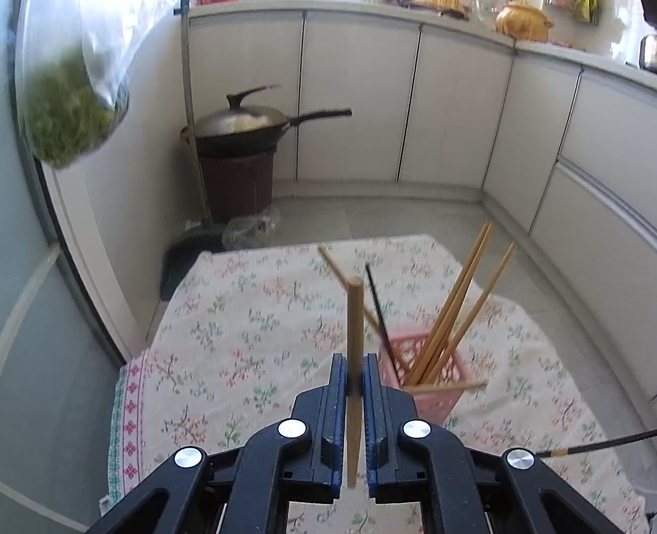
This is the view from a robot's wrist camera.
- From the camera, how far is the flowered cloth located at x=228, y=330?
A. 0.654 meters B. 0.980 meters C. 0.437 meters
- C.
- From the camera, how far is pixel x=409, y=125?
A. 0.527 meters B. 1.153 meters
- B.
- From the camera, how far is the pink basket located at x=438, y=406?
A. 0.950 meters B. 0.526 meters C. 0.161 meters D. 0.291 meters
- D.
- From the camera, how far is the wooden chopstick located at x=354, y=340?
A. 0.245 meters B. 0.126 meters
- B.
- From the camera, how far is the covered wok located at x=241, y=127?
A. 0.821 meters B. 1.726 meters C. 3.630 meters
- A.
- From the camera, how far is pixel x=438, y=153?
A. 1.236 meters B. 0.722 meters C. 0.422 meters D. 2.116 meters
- A.
